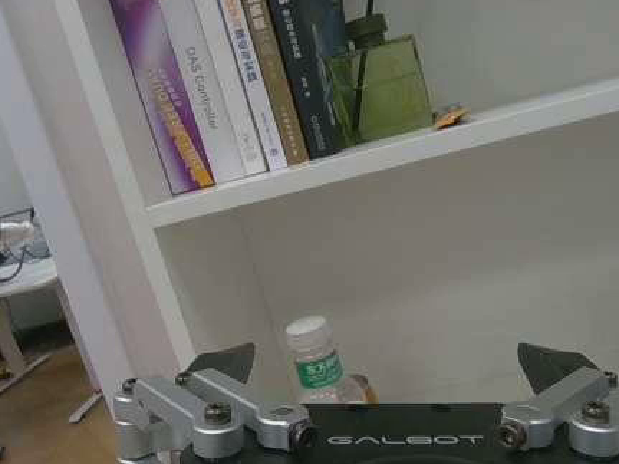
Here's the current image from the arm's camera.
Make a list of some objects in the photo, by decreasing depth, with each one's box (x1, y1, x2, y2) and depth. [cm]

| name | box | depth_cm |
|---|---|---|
| green glass bottle | [326, 14, 432, 145] | 55.2 |
| clear plastic bottle | [286, 316, 366, 404] | 51.1 |

